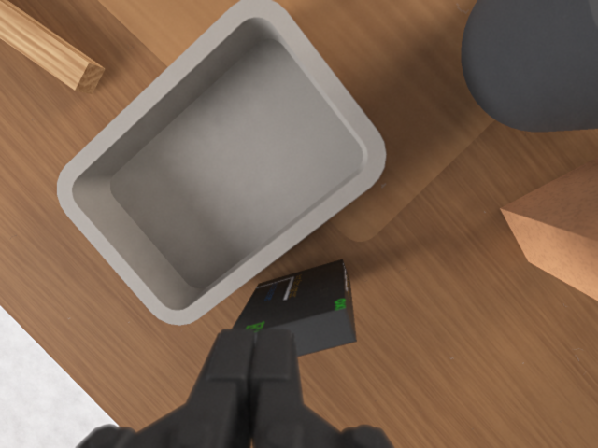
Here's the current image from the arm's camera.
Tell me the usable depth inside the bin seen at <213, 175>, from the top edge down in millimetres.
28
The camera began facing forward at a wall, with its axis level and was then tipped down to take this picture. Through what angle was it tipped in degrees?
78
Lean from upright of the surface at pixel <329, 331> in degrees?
90
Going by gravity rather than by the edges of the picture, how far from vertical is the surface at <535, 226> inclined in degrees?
0
